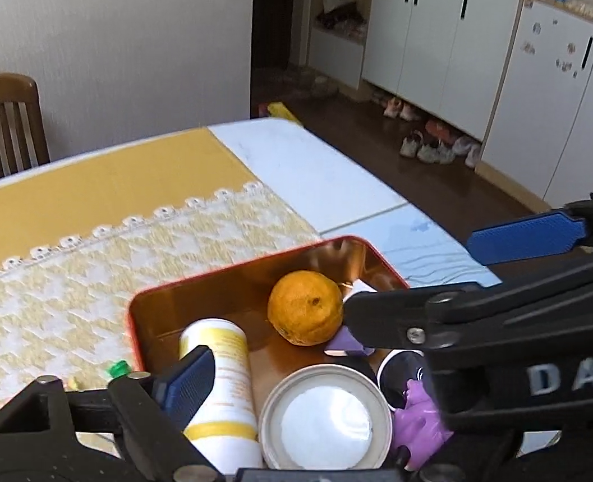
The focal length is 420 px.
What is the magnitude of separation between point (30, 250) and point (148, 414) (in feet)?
1.24

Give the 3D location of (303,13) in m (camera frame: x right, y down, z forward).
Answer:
(0.031, -1.687, 2.790)

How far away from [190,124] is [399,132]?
57.35 inches

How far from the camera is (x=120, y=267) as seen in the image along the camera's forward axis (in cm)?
36.5

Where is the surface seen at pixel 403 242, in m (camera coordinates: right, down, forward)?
(0.109, 0.001, 0.422)

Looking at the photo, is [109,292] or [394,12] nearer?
[109,292]

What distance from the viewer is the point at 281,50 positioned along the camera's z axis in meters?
3.01

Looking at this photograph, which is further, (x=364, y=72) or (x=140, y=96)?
(x=364, y=72)

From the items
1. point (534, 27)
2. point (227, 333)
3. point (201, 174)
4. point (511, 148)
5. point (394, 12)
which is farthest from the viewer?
point (394, 12)

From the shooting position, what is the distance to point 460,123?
6.679 feet

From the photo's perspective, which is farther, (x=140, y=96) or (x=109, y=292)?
(x=140, y=96)

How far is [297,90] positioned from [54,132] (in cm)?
193.9

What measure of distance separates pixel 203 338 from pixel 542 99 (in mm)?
1890

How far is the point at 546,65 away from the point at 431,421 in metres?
1.85

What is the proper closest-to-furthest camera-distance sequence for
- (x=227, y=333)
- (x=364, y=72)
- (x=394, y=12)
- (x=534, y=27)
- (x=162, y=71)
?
(x=227, y=333) < (x=162, y=71) < (x=534, y=27) < (x=394, y=12) < (x=364, y=72)

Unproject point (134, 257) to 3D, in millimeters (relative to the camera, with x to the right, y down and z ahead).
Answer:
(-153, 15, 376)

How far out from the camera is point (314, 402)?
0.23 m

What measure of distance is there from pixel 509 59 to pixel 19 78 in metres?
1.91

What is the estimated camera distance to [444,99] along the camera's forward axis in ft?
6.82

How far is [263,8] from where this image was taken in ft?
8.90

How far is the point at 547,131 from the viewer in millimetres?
1606

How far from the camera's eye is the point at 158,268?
36.8cm

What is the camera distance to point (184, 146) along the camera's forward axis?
1.774 feet
